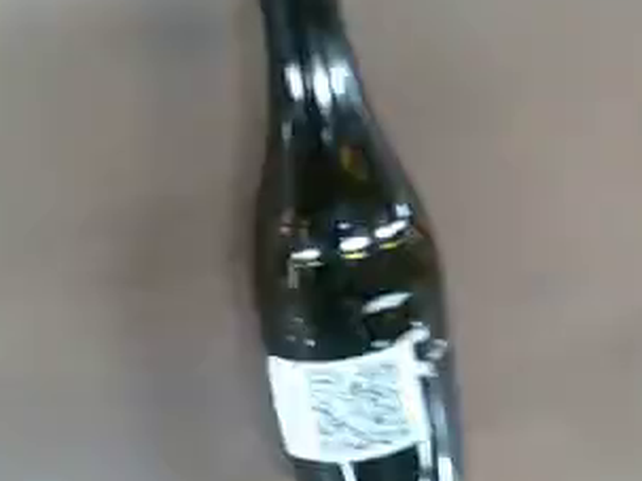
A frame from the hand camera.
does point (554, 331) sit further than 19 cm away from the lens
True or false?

true

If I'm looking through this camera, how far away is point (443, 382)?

approx. 36.2 cm

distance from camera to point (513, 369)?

approx. 45.8 cm

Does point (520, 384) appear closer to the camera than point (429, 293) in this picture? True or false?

false

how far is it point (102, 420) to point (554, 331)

approx. 24.7 cm

